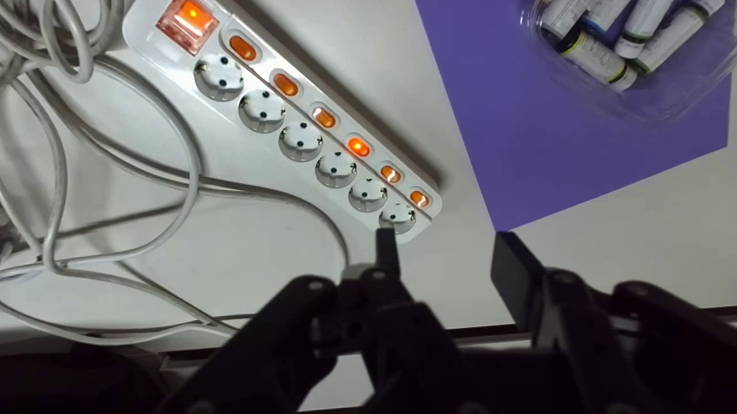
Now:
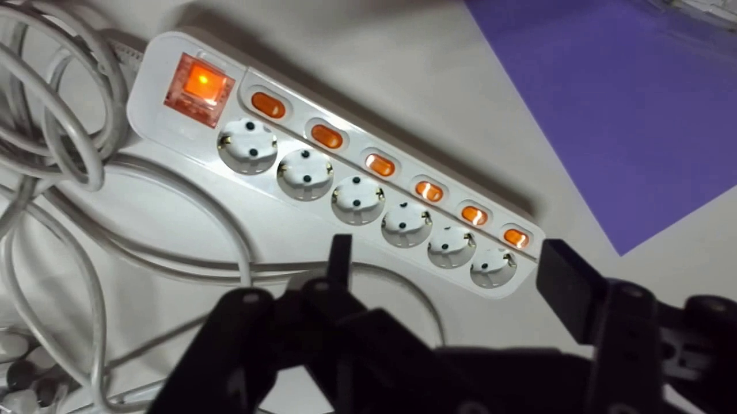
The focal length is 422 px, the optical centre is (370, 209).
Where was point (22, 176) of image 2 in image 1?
[13, 53]
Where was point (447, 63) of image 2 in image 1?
[394, 49]
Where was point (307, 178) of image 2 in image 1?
[263, 114]
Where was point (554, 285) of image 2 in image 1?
on the gripper
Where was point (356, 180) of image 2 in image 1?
[302, 125]
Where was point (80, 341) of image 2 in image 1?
[32, 208]
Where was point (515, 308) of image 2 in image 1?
[410, 257]
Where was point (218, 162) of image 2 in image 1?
[191, 84]
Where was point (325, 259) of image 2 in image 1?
[265, 184]
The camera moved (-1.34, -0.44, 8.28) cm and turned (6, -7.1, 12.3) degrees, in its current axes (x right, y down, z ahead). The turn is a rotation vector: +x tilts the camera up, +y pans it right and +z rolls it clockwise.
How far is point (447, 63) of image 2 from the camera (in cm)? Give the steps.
Same point in image 1: (394, 49)
Lens distortion: small
Without the rotation = (394, 49) rotated by (-6, 7.1, -12.3) degrees = (416, 89)
Shift in x = 416 - 447 = -31 px
Pixels from centre = 416 - 370 = 46 px
Depth = (focal length * move right - pixels from centre * move ahead) / shift = (422 * (-1.34) - 46 * 8.28) / (-31) = (-565.48 - 380.88) / (-31) = -946.36 / (-31) = 30.5 cm
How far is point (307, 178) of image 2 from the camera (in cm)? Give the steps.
Same point in image 1: (263, 114)
Lens distortion: small
Without the rotation = (263, 114) rotated by (-6, 7.1, -12.3) degrees = (306, 179)
Shift in x = 306 - 307 = -1 px, too small to triangulate
Estimated depth ~ 31.2 cm
